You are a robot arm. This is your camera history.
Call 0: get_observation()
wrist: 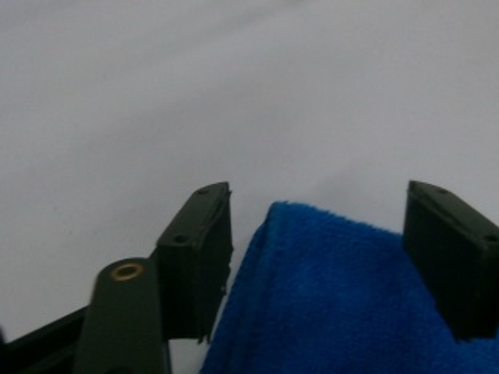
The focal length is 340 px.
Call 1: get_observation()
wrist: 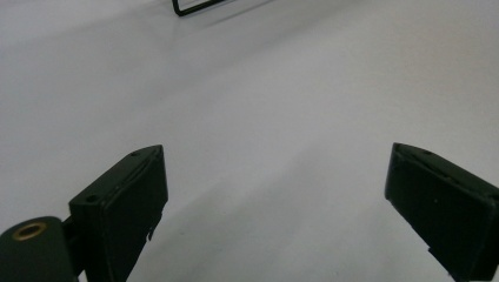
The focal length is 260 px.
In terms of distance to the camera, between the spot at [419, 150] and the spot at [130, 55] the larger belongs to the spot at [130, 55].
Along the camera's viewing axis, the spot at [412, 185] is 8.0 centimeters out.
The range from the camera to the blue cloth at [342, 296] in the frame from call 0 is 9.6 centimeters.
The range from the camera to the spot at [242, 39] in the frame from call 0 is 17.9 centimeters.
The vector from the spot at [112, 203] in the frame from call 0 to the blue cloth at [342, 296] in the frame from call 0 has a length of 9.7 centimeters.
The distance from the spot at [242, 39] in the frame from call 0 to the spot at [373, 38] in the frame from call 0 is 7.0 centimeters.
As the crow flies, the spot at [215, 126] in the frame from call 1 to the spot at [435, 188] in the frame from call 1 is 11.2 centimeters.
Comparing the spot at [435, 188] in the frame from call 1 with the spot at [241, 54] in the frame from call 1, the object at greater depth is the spot at [241, 54] in the frame from call 1.
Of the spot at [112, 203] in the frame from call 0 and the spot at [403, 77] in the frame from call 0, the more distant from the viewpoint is the spot at [403, 77] in the frame from call 0.
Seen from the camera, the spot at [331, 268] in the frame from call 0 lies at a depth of 10.1 centimeters.
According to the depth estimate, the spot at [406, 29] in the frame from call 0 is 17.9 centimeters from the camera.
